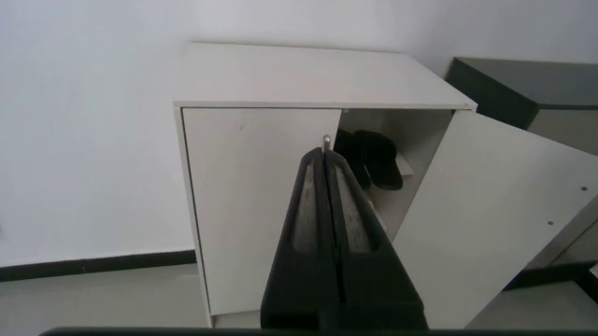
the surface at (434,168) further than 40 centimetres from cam yep
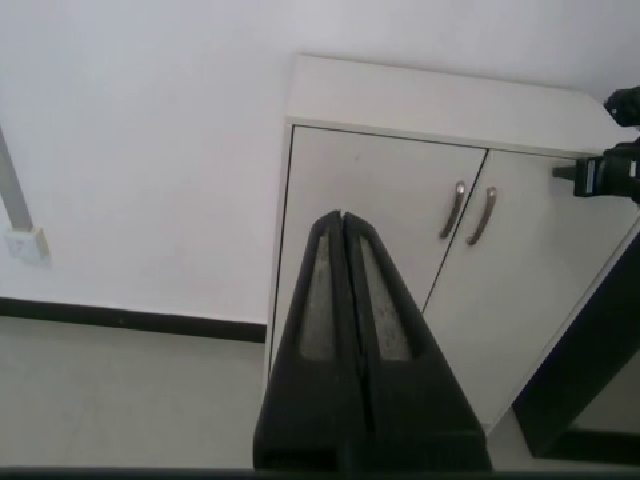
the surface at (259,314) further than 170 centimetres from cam nope
